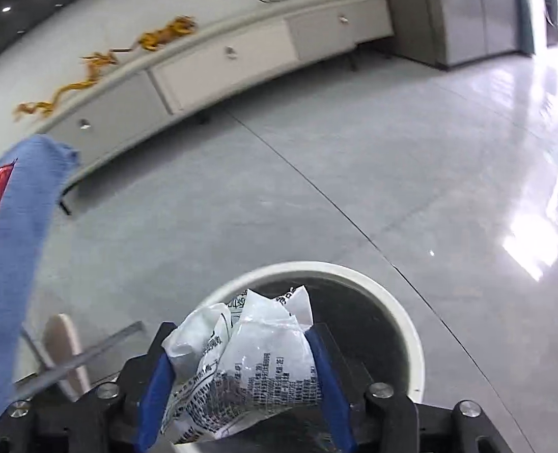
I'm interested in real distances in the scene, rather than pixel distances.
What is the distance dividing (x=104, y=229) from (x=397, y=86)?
1293 millimetres

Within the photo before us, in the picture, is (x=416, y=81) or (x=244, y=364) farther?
(x=416, y=81)

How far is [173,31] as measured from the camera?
1.067m

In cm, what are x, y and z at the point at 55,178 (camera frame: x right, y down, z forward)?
(-31.9, -7.7, 36.6)

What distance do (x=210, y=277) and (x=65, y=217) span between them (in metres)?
0.872

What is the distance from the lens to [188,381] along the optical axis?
0.093m

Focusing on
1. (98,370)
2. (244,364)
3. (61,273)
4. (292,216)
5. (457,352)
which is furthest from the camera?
(61,273)

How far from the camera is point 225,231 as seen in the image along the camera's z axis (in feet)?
2.631

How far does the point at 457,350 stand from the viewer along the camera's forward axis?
45.7 centimetres

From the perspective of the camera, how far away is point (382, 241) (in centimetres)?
66.5

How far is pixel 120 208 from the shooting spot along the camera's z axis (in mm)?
1027

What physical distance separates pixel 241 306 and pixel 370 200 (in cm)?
70.0

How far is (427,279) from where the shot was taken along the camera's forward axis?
0.573m

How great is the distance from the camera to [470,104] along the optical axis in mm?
991

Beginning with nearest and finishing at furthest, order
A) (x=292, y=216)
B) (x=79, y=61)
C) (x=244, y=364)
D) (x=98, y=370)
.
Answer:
1. (x=244, y=364)
2. (x=98, y=370)
3. (x=292, y=216)
4. (x=79, y=61)

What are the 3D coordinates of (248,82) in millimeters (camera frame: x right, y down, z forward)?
(-114, -607, 1209)

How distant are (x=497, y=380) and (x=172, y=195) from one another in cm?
100.4

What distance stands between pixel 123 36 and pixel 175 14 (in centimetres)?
25.4

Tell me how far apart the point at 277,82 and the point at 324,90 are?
0.981ft

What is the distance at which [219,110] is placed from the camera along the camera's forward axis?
138.8 cm

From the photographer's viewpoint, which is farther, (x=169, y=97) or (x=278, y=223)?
(x=169, y=97)

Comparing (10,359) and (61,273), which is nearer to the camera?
(10,359)

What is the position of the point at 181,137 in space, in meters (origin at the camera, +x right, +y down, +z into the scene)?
(-0.419, -0.401, 1.295)
